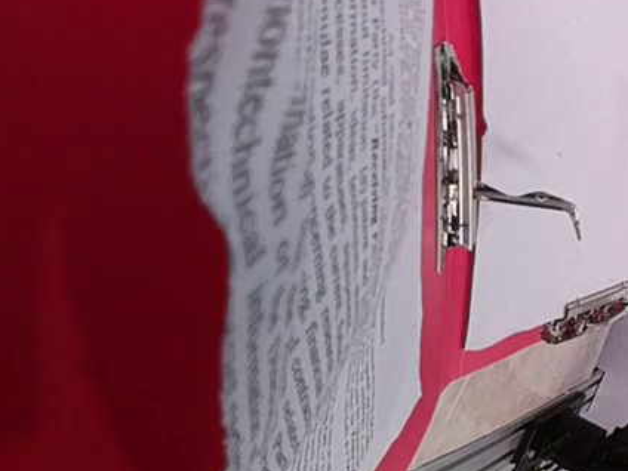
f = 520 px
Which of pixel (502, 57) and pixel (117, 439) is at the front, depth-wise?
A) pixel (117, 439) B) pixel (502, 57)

A) pixel (117, 439)

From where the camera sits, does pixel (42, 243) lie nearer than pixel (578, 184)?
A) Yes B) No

A) Yes

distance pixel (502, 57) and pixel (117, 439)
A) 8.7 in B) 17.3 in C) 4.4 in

A) 8.7 in

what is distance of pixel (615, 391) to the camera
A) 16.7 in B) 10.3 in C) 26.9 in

C) 26.9 in

